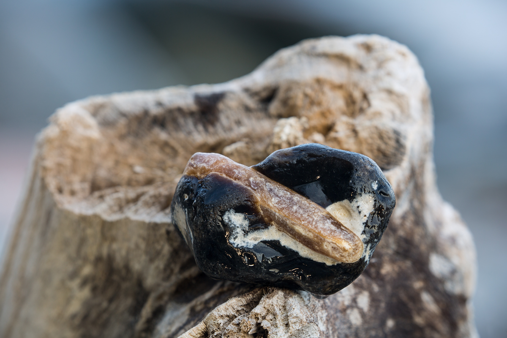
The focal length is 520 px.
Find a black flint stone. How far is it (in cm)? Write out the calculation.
Pixel: (270, 254)
Edge pixels: (183, 236), (393, 194)
Size in the image = √((393 − 183)² + (236 − 194)²) = 214 px
Physical size ≈ 6.2 cm
Depth = focal length × physical size ÷ size in the image = 520 × 6.2 ÷ 214 = 15.1 cm
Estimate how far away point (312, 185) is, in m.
0.152
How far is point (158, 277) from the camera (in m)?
0.202
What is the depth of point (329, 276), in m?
0.148
